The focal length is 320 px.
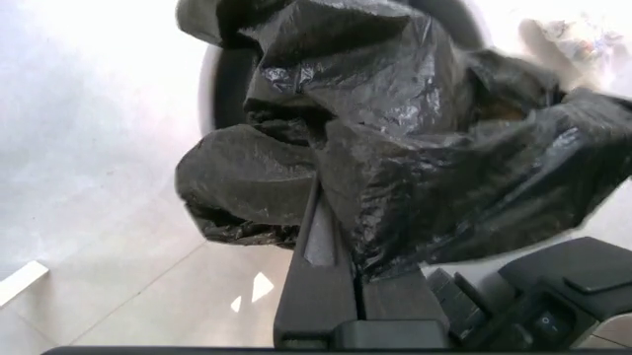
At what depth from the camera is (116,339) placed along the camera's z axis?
533 millimetres

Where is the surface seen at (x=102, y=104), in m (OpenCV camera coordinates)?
(-0.285, -0.101, 0.436)

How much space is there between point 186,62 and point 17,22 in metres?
0.192

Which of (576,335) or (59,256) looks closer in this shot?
(576,335)

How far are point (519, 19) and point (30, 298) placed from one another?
904 mm

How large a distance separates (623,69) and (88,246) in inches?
35.55

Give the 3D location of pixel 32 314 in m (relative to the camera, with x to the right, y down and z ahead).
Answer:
(-0.441, 0.217, 0.505)

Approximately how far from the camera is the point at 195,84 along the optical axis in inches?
17.67

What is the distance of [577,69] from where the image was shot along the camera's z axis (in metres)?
0.534

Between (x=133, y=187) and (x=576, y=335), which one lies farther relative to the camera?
(x=133, y=187)

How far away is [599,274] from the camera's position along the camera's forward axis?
1.311 ft

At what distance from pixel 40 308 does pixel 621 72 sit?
3.355 ft

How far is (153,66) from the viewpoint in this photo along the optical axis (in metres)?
0.431

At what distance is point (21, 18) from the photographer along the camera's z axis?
38.6cm

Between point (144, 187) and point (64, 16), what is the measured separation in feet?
0.771

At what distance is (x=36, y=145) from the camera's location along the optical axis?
43.6 cm

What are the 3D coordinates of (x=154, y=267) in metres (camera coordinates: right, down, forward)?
(-0.247, 0.143, 0.506)

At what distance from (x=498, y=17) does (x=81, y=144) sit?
67.0 cm

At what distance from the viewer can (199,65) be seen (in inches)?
17.32

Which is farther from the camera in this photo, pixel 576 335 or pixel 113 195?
pixel 113 195

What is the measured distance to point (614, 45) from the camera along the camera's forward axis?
1.578ft
